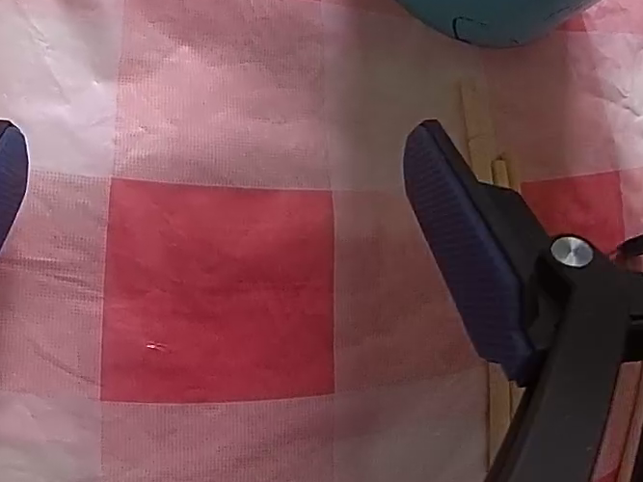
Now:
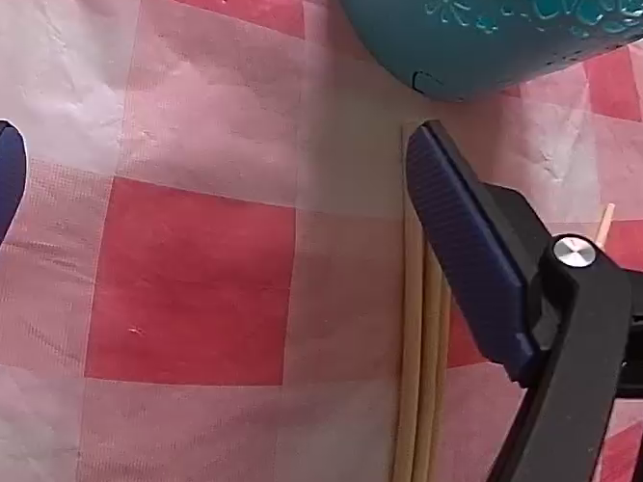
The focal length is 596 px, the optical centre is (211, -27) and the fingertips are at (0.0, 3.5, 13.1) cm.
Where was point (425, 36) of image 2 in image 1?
out of view
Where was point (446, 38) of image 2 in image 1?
out of view
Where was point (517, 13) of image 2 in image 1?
out of view
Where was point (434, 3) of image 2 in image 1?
out of view
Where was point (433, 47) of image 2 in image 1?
out of view
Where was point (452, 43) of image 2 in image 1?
out of view
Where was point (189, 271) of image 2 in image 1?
[209, 274]
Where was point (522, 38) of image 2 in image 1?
out of view
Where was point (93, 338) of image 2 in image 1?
[108, 358]
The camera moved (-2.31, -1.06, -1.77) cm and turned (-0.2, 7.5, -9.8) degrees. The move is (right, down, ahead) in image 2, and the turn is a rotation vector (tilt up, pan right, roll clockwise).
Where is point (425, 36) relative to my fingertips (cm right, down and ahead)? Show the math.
In image 1: out of view, so can't triangulate
Depth ~ 18.4 cm
Right of the camera ~ 6.9 cm
Down from the camera ~ 2.0 cm
From the fingertips = (right, down, depth) - fingertips = (6.9, 2.0, 18.4) - (0.0, 3.5, 13.1) = (6.9, -1.5, 5.3) cm
Would the fingertips close on that exact spot? no
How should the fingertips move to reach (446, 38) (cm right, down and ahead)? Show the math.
In image 1: out of view, so can't triangulate
Depth ~ 17.8 cm
Right of the camera ~ 7.5 cm
Down from the camera ~ 2.1 cm
From the fingertips = (right, down, depth) - fingertips = (7.5, 2.1, 17.8) - (0.0, 3.5, 13.1) = (7.5, -1.4, 4.7) cm
Would the fingertips close on that exact spot? no
